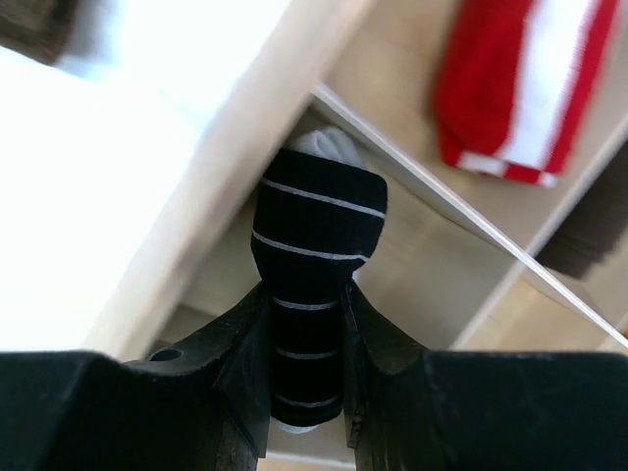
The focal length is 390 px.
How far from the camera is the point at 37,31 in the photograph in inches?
3.38

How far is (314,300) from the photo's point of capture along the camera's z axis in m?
0.118

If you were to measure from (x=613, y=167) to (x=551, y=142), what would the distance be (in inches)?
1.72

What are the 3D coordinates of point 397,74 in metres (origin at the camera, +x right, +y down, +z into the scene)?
(0.029, -0.061, 0.146)

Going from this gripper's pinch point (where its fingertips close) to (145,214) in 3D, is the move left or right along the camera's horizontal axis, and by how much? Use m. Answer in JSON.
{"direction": "left", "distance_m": 0.056}

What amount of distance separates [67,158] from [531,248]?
163 millimetres

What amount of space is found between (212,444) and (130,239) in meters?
0.092

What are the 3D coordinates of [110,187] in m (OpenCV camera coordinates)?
(-0.069, -0.015, 0.126)

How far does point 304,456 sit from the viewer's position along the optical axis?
14.3 cm

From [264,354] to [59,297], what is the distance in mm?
82

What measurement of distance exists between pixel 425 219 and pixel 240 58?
4.15 inches

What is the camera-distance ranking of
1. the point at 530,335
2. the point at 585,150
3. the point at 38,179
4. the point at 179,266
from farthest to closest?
the point at 530,335 > the point at 585,150 > the point at 38,179 > the point at 179,266

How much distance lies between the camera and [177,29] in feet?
0.377

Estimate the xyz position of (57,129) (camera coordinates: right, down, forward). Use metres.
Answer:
(-0.079, -0.031, 0.114)

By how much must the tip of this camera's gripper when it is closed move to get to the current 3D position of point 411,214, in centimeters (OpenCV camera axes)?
(4.6, -2.7, 2.7)

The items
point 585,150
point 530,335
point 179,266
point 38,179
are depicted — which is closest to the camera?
point 179,266

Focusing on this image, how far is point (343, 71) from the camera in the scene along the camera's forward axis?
0.451 feet

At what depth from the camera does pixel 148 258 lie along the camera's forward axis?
0.411 ft

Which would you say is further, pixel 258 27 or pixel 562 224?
pixel 562 224

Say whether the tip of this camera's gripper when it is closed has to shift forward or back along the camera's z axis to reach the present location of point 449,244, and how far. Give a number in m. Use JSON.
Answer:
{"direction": "forward", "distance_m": 0.025}

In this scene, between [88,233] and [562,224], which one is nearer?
[88,233]

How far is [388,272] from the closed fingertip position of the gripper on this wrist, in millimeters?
51

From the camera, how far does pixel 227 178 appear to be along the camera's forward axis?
0.092 metres

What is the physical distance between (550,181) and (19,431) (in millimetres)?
153

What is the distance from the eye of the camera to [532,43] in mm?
116

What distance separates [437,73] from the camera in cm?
15.2

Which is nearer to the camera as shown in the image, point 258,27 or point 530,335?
point 258,27
